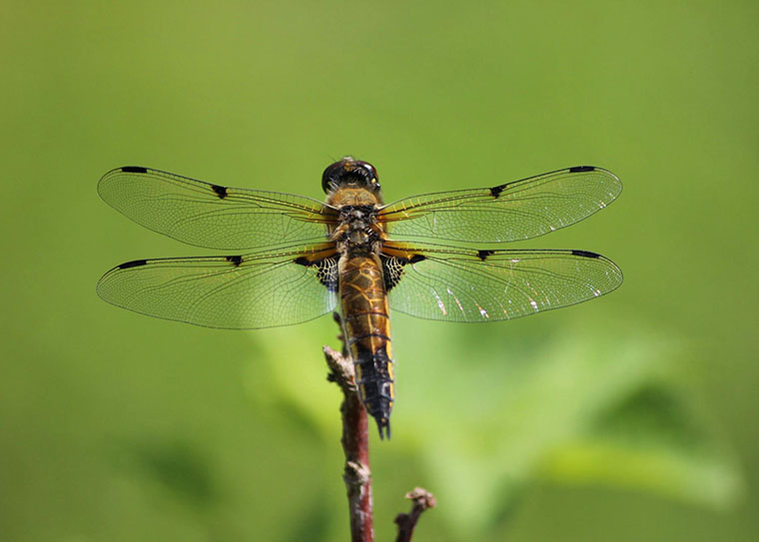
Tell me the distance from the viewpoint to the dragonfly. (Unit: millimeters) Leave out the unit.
145
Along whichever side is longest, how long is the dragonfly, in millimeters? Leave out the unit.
72
